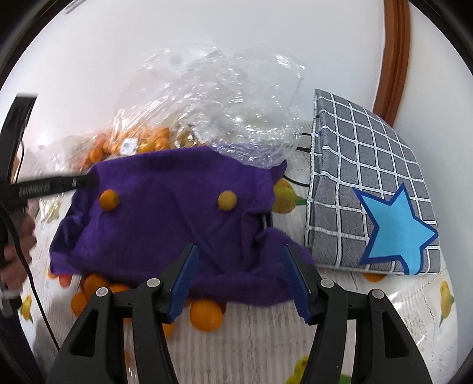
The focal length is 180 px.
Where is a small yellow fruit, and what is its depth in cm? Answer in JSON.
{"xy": [227, 199], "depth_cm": 22.5}
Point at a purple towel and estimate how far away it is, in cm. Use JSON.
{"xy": [168, 192], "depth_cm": 26.0}
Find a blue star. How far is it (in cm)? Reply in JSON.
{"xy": [393, 231], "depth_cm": 17.5}
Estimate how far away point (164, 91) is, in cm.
31.3
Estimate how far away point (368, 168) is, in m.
0.23
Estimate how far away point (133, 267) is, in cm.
18.7
